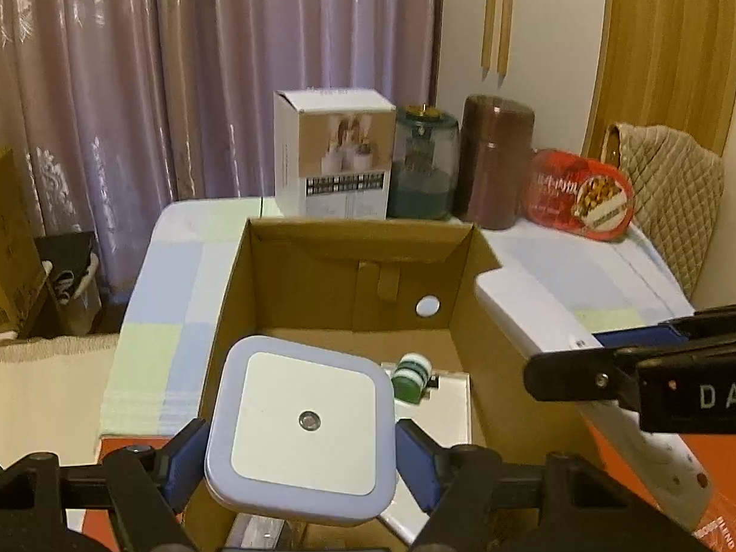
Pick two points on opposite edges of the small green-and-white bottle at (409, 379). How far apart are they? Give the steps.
Real size ≈ 4.4 cm
Opposite edges: (401, 401), (420, 355)
Size in the image = sqrt((420 - 401)^2 + (401 - 355)^2) = 50 px
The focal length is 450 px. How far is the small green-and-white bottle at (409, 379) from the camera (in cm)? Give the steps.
Depth = focal length * real size / size in the image = 450 * 4.4 / 50 = 39.6 cm
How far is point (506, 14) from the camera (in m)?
0.801
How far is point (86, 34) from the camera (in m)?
1.096
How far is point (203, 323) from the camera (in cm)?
47.1
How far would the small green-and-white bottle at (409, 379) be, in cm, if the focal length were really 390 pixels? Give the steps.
Depth = focal length * real size / size in the image = 390 * 4.4 / 50 = 34.3 cm
